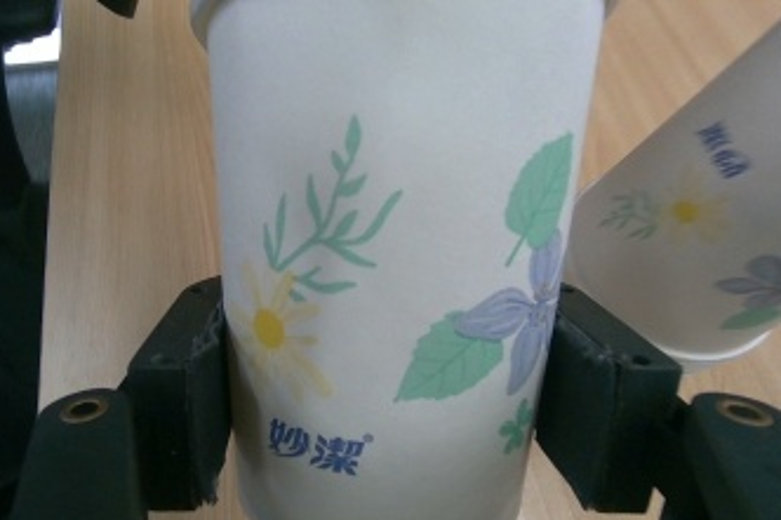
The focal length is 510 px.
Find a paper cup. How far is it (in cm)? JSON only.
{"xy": [403, 107], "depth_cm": 5.8}
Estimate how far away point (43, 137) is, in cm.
110.0
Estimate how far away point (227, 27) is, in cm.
6.4
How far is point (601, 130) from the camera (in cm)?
32.8
